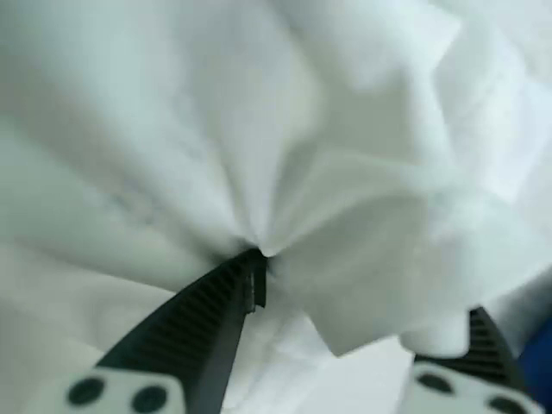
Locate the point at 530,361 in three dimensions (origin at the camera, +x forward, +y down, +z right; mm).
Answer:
(133, 53, 84)

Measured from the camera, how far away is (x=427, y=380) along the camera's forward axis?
0.298ft

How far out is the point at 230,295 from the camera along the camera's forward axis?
5.02 inches

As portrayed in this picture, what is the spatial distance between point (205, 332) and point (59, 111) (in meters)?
0.074

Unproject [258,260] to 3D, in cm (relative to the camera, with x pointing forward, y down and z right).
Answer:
(14.9, 2.1, -1.0)

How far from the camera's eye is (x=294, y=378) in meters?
0.175

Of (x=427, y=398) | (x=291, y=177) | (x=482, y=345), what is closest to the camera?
(x=427, y=398)

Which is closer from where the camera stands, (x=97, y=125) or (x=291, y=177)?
(x=97, y=125)

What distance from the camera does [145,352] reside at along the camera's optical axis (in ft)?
0.338

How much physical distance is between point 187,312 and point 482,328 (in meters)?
0.086

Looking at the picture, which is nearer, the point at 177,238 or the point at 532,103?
the point at 532,103

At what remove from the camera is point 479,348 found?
0.104 m

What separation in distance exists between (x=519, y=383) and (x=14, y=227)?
0.501 ft

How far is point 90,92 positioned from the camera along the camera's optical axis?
10.4cm

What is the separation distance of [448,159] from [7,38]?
0.129 m

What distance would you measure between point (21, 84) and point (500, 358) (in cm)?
14.4

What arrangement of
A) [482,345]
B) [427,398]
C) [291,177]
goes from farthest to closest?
[291,177] > [482,345] > [427,398]

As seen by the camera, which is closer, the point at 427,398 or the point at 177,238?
the point at 427,398

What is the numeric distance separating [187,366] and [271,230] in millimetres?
60

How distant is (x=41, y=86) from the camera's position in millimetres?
103

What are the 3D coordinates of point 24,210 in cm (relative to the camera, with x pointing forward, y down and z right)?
(12.4, 0.1, -8.3)

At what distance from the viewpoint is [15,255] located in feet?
0.437

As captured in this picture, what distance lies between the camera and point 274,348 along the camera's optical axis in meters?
0.172
